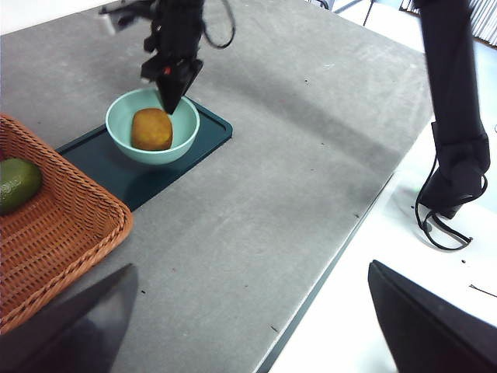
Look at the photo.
Judging by the camera image, is 'the gripper is not to the right of the green fruit at (19,175)' true or false? False.
Which vertical line of a 3x3 composition grid lies closer to the basket at (71,224): right or left? Left.
Annotating this image, I draw a line starting at the green fruit at (19,175) and ending at the gripper. Does it head left or right? Right.
